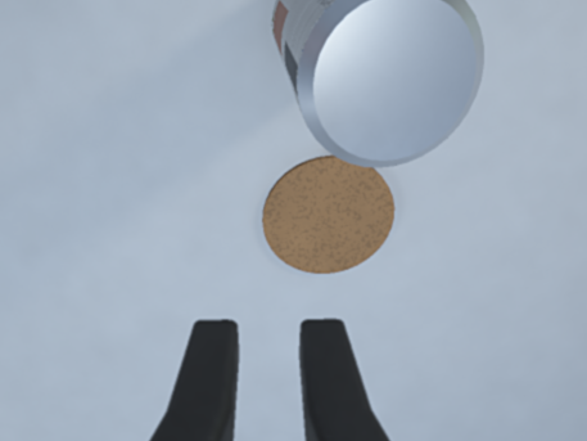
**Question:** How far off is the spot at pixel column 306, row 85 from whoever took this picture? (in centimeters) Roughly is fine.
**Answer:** 13 centimeters

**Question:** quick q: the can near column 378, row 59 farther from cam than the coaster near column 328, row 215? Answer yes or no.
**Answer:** No

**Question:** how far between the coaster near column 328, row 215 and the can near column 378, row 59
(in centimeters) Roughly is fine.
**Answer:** 18 centimeters

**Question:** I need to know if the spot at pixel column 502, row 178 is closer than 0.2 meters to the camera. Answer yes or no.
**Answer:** No

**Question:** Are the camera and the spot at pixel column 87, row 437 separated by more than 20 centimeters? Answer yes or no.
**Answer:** Yes

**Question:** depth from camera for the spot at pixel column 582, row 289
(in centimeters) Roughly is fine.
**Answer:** 36 centimeters

